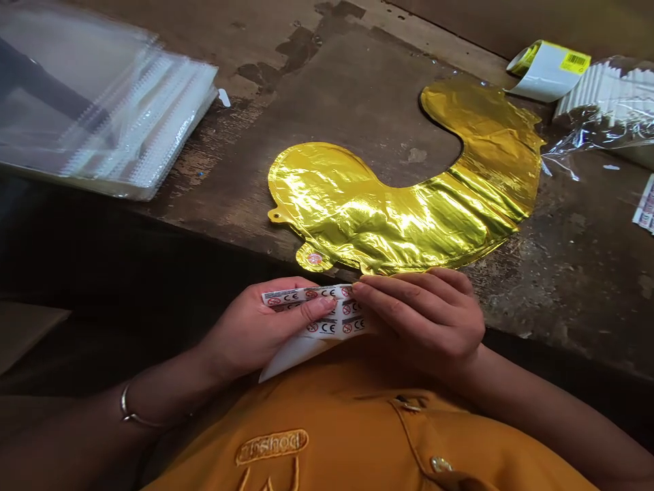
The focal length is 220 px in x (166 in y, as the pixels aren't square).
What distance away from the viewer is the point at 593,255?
0.310 metres

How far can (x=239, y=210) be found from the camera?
0.757ft

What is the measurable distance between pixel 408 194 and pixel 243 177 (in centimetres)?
19.6

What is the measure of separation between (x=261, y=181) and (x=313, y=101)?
16.7 centimetres

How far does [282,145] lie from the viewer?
0.259 m

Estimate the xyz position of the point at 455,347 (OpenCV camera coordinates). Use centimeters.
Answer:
(7.8, 8.1, 13.0)

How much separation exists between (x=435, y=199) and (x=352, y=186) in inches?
4.21

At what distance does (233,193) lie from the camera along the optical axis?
0.235m

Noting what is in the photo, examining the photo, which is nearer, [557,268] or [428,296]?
[428,296]

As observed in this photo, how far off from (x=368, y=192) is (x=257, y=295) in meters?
0.193

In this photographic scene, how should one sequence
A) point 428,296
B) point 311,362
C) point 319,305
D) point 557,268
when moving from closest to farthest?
point 428,296 < point 319,305 < point 311,362 < point 557,268

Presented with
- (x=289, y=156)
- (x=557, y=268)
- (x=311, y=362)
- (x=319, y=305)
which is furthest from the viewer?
(x=557, y=268)

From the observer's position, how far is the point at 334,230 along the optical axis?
0.235m

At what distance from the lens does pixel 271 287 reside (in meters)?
0.181

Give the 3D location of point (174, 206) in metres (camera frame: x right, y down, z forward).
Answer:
(-0.155, -0.052, 0.220)

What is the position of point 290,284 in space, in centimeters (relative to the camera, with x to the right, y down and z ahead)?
(-3.1, 4.4, 18.3)

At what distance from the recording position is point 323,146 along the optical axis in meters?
0.260

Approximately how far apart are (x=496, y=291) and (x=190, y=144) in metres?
0.423

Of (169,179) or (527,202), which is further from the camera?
(527,202)

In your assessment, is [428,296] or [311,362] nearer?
[428,296]

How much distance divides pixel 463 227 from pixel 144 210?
352mm

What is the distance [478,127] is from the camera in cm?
31.4

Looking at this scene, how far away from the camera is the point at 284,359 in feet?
0.591
